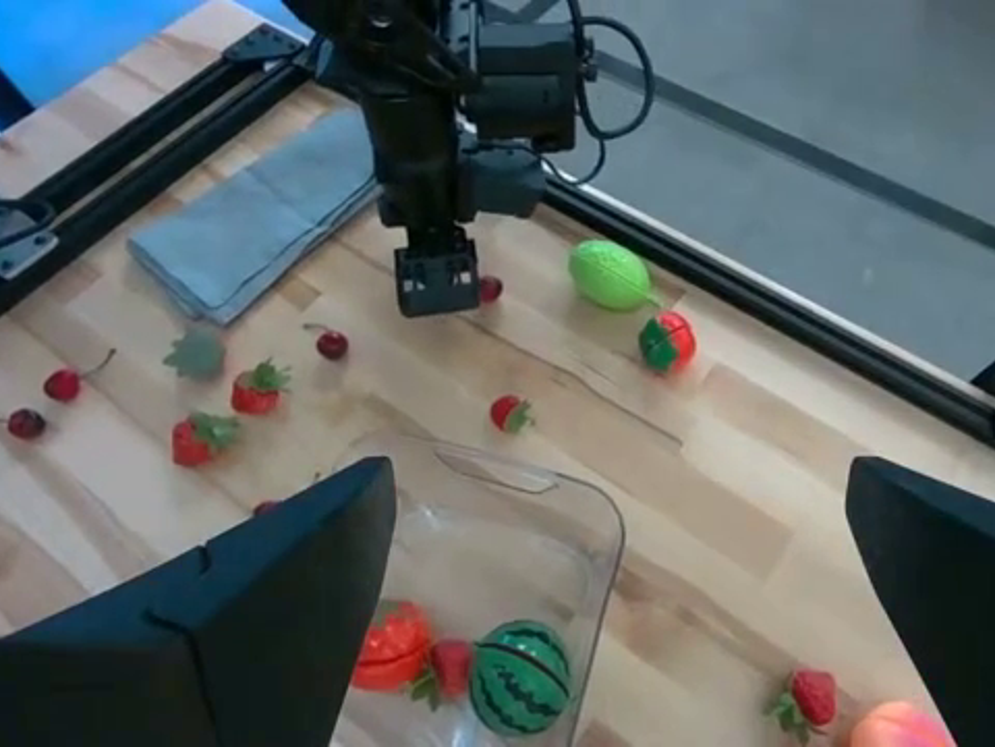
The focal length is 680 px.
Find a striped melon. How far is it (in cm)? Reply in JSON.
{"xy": [523, 667], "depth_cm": 37.3}
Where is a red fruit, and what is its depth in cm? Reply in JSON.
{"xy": [508, 413], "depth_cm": 49.2}
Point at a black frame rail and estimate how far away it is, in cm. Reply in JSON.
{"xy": [991, 422], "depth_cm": 49.7}
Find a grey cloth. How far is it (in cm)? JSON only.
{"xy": [218, 250], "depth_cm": 57.2}
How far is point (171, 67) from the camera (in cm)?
69.6
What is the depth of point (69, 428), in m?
0.505
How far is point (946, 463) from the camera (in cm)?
49.5
